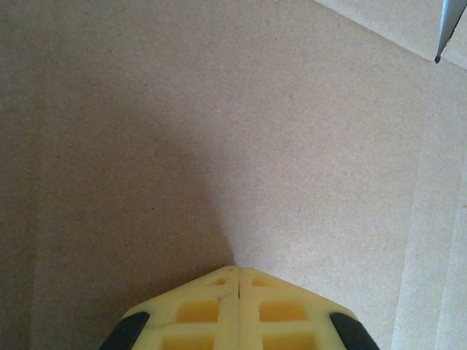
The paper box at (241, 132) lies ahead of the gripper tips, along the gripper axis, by 21 mm.
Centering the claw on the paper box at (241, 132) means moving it 1 mm to the right and 44 mm up.
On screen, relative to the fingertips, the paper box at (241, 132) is higher.
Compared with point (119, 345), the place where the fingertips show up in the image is higher.
